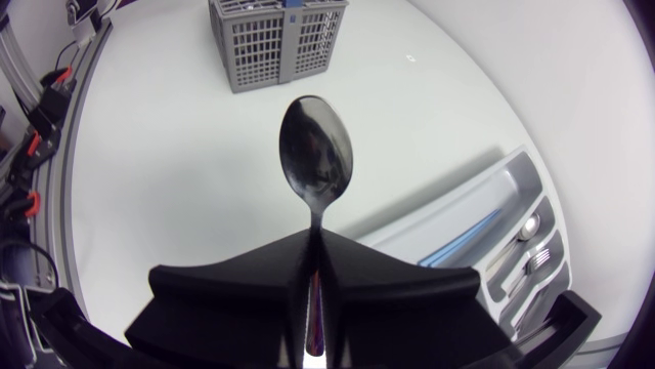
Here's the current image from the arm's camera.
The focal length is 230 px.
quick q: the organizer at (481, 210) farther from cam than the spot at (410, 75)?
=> no
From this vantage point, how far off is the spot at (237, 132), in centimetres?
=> 25.8 cm
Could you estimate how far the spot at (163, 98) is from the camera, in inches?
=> 10.3 in
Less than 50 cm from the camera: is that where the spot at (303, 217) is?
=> yes
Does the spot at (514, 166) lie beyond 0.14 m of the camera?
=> yes
